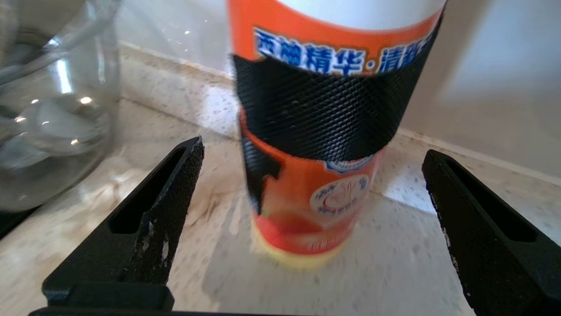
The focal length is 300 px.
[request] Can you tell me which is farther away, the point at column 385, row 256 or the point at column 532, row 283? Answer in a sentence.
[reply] The point at column 385, row 256 is the more distant one.
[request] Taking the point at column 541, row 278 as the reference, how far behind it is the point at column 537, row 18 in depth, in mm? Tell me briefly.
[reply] 62 millimeters farther.
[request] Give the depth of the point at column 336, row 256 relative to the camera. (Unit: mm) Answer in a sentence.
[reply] It's 169 millimeters away.
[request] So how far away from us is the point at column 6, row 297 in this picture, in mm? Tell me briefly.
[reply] 149 millimeters.
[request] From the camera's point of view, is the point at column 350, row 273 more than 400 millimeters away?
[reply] no
